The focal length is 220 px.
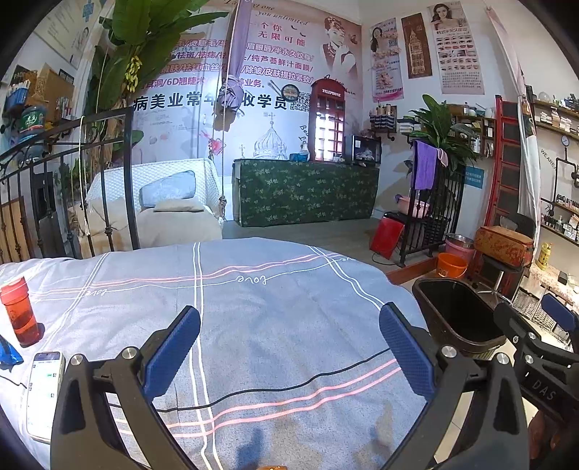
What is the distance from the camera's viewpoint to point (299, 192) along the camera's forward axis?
2.509 meters

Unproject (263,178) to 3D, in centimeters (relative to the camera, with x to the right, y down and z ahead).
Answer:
(-29.5, -70.2, 231.4)

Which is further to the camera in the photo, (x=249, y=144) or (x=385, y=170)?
(x=385, y=170)

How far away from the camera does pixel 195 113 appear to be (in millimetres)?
2106

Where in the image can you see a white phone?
[43,394]

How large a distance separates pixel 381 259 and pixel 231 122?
7.365 feet

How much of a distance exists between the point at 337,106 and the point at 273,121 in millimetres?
957

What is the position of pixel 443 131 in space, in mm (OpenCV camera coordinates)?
(1553, -1149, 1659)

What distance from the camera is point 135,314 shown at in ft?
1.029

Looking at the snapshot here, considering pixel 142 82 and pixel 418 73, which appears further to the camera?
pixel 418 73

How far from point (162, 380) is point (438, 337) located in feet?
1.599

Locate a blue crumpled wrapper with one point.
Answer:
(8, 353)

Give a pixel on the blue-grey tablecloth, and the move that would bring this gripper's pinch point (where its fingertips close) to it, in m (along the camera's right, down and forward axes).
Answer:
[274,310], offset (-0.028, 0.079, 0.239)

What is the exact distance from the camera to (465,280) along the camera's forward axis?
5.405 feet

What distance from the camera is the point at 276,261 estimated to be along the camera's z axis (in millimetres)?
539

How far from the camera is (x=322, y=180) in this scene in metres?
2.582

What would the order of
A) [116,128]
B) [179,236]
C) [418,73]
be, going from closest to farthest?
1. [179,236]
2. [116,128]
3. [418,73]

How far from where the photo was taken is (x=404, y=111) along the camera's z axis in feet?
7.486

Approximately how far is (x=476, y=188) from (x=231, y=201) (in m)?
2.855

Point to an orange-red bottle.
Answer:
(18, 310)

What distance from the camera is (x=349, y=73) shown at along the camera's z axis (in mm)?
2623
